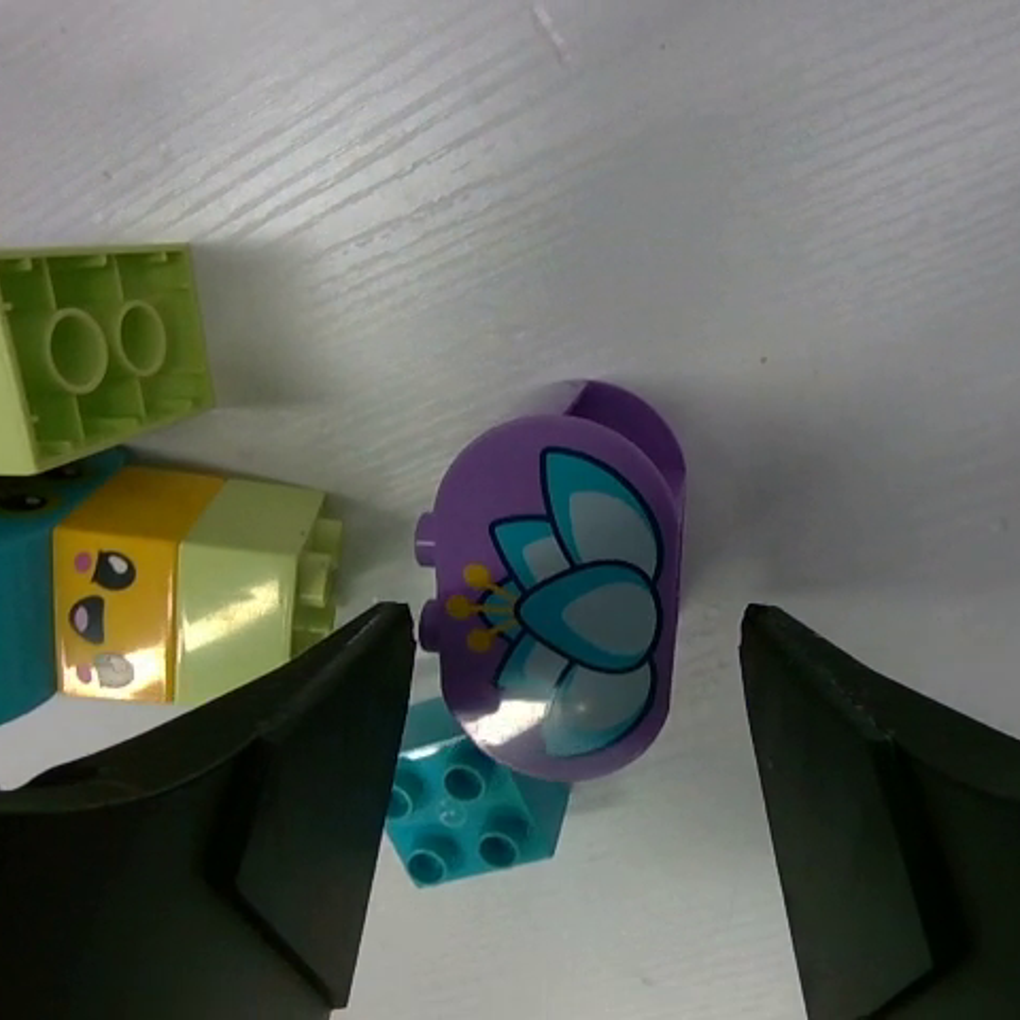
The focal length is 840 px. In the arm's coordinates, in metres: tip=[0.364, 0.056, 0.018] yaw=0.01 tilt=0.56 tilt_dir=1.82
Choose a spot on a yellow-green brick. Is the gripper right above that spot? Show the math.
Yellow-green brick: at (262, 551)
Where the gripper would land: (573, 623)
Offset right in the image ≈ -0.049 m
Offset up in the image ≈ 0.017 m
Image right, in the arm's axes = (cos(yaw), sin(yaw)) = (cos(0.01), sin(0.01)) = (1.000, 0.010)
Image up, in the arm's axes = (-sin(yaw), cos(yaw)) = (-0.010, 1.000)
Move = offset right * image right + offset up * image up = -0.049 * (1.000, 0.010) + 0.017 * (-0.010, 1.000) = (-0.049, 0.017) m
Target = tip + move = (0.364, 0.056) + (-0.049, 0.017) = (0.315, 0.073) m
Distance to move = sqrt((-0.049)^2 + 0.017^2) = 0.052 m
Lined up (within 0.02 m)? 0.052 >= 0.02, so no
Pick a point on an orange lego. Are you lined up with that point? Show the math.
Orange lego: at (115, 551)
Where the gripper would land: (573, 623)
Offset right in the image ≈ -0.070 m
Offset up in the image ≈ 0.019 m
Image right, in the arm's axes = (cos(yaw), sin(yaw)) = (cos(0.01), sin(0.01)) = (1.000, 0.010)
Image up, in the arm's axes = (-sin(yaw), cos(yaw)) = (-0.010, 1.000)
Move = offset right * image right + offset up * image up = -0.070 * (1.000, 0.010) + 0.019 * (-0.010, 1.000) = (-0.070, 0.018) m
Target = tip + move = (0.364, 0.056) + (-0.070, 0.018) = (0.294, 0.074) m
Distance to move = sqrt((-0.070)^2 + 0.018^2) = 0.072 m
Lined up (within 0.02 m)? 0.072 >= 0.02, so no
